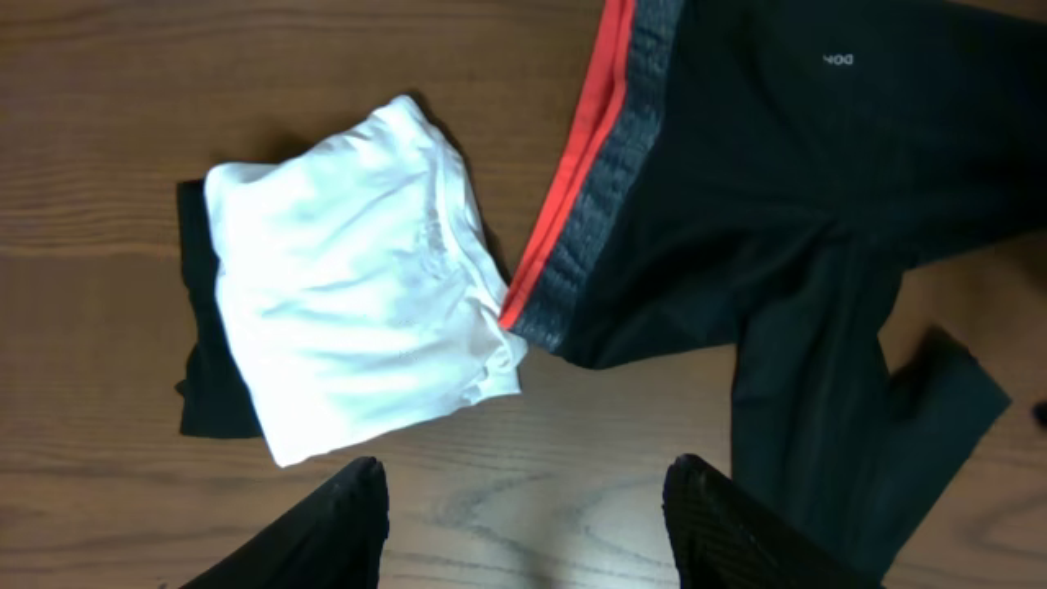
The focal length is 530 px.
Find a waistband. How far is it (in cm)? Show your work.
Location: (589, 197)
Edge pixels: (562, 157), (633, 181)
Apparent size = √((633 − 562)² + (181 − 157)²) = 75 px
True size ≈ 6.1 cm
Distance from the camera = focal length × true size ÷ apparent size = 530 × 6.1 ÷ 75 = 43.1 cm
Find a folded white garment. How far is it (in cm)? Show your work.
Location: (352, 278)
Edge pixels: (309, 150), (405, 426)
Apparent size = √((405 − 309)² + (426 − 150)²) = 292 px
True size ≈ 21.0 cm
Distance from the camera = focal length × true size ÷ apparent size = 530 × 21.0 ÷ 292 = 38.1 cm
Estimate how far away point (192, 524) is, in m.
0.45
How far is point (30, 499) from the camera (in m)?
0.46
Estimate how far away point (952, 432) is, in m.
0.39
